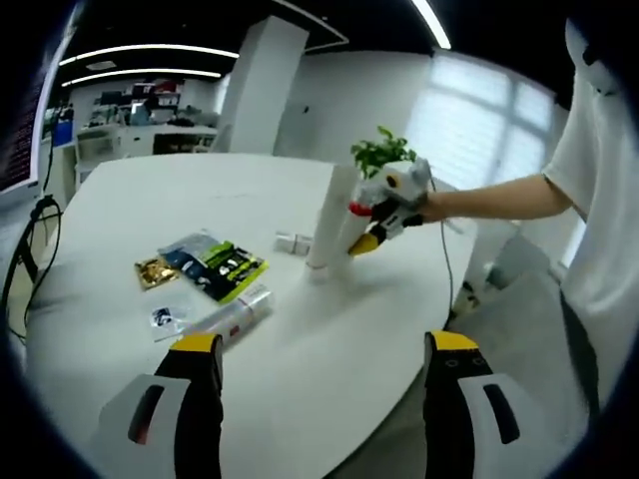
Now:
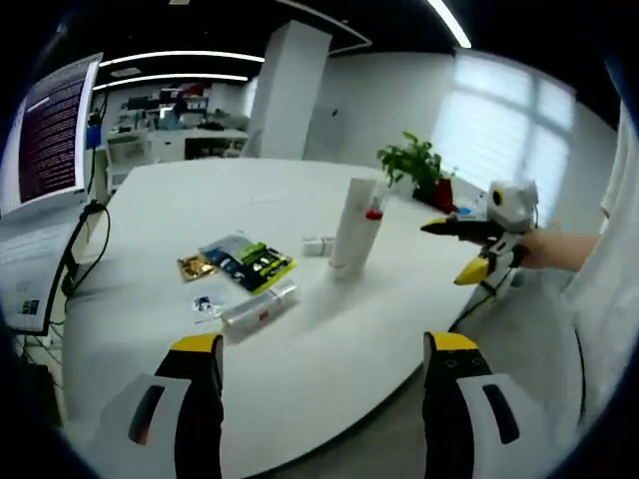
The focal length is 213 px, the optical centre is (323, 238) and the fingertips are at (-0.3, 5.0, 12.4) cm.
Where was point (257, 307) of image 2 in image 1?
[226, 320]
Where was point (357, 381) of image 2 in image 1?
[352, 401]
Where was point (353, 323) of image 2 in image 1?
[339, 333]
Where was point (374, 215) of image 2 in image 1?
[358, 208]
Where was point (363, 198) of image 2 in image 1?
[347, 189]
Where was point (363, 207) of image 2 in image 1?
[346, 199]
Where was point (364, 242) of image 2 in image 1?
[346, 239]
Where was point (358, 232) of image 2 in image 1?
[340, 226]
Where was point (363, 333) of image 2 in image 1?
[352, 344]
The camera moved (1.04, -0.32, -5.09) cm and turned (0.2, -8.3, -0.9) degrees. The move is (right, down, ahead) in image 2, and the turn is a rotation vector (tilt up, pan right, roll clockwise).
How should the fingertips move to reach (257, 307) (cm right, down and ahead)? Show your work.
Match in image 1: (226, 320)
Lens distortion: too large to triangulate
Depth ≈ 26.0 cm
Right of the camera ≈ -8.7 cm
Down from the camera ≈ 9.0 cm
From the fingertips = (right, down, depth) - fingertips = (-8.7, 9.0, 26.0) - (-0.3, 5.0, 12.4) = (-8.4, 4.0, 13.6) cm
Between the fingers? no
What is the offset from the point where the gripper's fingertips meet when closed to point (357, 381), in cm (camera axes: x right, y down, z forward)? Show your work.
Match in image 1: (352, 401)
Lens distortion: too large to triangulate
Depth ≈ 22.2 cm
Right of the camera ≈ 4.3 cm
Down from the camera ≈ 18.0 cm
From the fingertips = (right, down, depth) - fingertips = (4.3, 18.0, 22.2) - (-0.3, 5.0, 12.4) = (4.6, 13.0, 9.8) cm
Between the fingers? no
